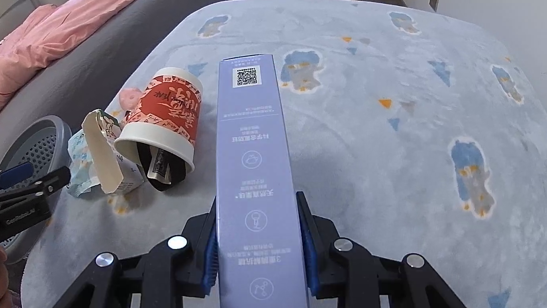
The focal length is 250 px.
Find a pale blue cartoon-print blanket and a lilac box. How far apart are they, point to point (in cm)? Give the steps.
Pale blue cartoon-print blanket: pixel (422, 140), depth: about 20.2 cm
Lilac box: pixel (261, 262), depth: about 7.9 cm
Gap in the image plane: about 16.4 cm
Depth gap = 20.2 - 7.9 = 12.3 cm
Distance = sqrt(gap in the image plane^2 + depth gap^2) = sqrt(16.4^2 + 12.3^2) = 20.5 cm
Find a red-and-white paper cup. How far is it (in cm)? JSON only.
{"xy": [163, 120], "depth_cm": 18.0}
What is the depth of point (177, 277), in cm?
6.5
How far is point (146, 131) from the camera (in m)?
0.170
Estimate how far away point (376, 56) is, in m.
0.289
